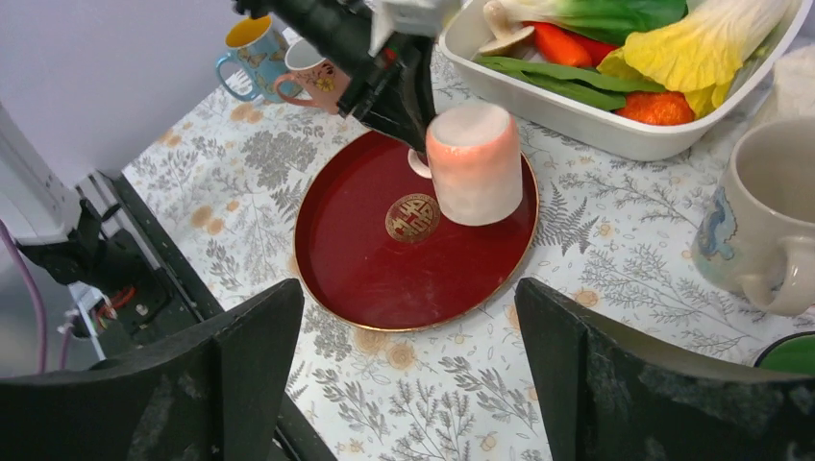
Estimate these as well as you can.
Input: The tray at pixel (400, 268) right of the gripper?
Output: nope
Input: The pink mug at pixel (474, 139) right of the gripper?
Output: yep
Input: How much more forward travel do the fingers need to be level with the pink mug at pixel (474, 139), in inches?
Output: 8.6 in or so.
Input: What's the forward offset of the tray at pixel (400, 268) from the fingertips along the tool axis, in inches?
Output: About 7.9 in along the axis.
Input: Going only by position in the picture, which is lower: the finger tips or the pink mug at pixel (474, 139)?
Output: In the picture, the finger tips appear lower than the pink mug at pixel (474, 139).
